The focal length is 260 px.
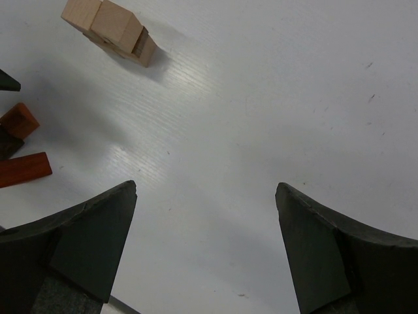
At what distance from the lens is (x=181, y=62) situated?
0.301 m

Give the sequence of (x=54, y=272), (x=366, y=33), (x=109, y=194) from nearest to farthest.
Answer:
(x=54, y=272)
(x=109, y=194)
(x=366, y=33)

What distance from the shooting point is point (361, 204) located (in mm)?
297

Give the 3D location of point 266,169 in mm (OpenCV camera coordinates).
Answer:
(62, 16, 302)

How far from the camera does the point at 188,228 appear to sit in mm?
313

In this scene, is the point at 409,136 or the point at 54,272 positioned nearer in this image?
the point at 54,272

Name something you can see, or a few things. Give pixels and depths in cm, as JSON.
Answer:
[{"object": "tan blocks", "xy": [111, 30], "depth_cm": 22.9}]

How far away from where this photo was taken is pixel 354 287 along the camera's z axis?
65 mm

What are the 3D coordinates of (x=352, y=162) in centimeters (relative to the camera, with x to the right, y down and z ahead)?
(16.0, 0.7, 29.5)

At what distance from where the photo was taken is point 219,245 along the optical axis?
31.2 centimetres

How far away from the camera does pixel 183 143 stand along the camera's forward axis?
0.306 m

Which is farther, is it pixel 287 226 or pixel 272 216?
pixel 272 216

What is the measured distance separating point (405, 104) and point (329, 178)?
11.8 cm

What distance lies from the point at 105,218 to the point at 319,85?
0.883 feet

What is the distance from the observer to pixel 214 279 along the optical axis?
0.315 m

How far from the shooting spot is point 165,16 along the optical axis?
11.75 inches

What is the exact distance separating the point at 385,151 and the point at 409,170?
0.114 ft

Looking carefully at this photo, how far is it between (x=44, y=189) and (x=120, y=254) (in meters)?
0.256
